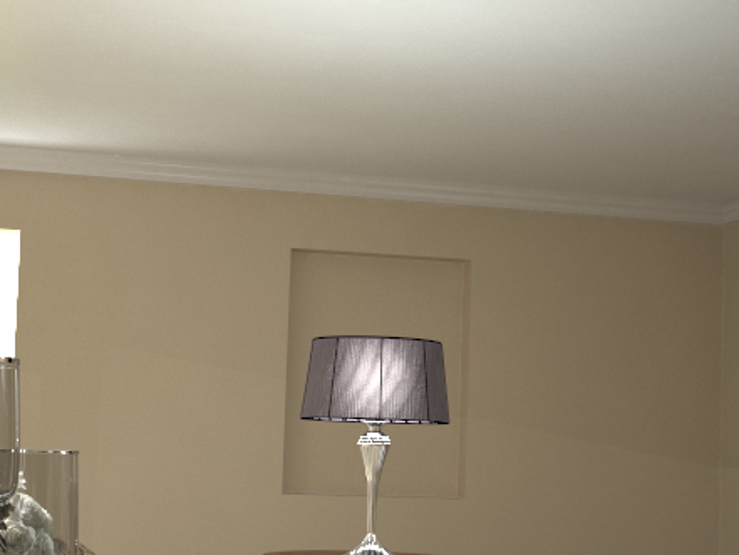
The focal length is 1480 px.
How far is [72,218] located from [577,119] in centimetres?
276

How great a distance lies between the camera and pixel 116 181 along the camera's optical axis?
7.91 meters

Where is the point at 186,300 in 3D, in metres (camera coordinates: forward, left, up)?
(7.93, 0.98, -0.13)

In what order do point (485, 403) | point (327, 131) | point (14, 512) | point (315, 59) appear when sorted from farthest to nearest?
point (485, 403) → point (327, 131) → point (315, 59) → point (14, 512)

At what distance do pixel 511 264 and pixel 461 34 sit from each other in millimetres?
3083

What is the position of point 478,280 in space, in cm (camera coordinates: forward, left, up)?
(834, -61, -2)

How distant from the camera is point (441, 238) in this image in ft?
27.3

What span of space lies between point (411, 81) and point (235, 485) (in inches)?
108

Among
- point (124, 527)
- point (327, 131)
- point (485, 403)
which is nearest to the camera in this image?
point (327, 131)

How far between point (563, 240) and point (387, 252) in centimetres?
104

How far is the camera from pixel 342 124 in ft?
22.9

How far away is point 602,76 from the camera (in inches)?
235

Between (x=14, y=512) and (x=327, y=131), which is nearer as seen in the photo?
(x=14, y=512)

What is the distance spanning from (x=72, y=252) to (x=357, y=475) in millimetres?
1977

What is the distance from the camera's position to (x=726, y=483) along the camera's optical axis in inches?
334

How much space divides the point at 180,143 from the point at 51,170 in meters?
0.77

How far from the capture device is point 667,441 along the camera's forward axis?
8506 millimetres

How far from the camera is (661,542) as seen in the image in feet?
27.7

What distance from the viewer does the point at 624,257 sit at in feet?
28.1

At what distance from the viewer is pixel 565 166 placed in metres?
7.79

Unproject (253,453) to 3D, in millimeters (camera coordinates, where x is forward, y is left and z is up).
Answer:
(7928, 621, -946)

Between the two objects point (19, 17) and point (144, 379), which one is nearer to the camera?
point (19, 17)
